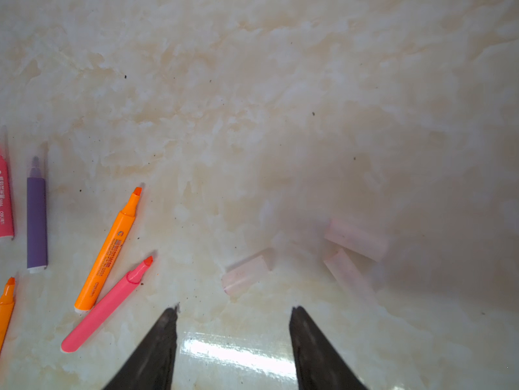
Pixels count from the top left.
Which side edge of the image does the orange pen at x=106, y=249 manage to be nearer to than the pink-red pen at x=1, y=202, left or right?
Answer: right
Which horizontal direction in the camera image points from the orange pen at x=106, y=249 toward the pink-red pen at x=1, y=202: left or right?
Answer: left
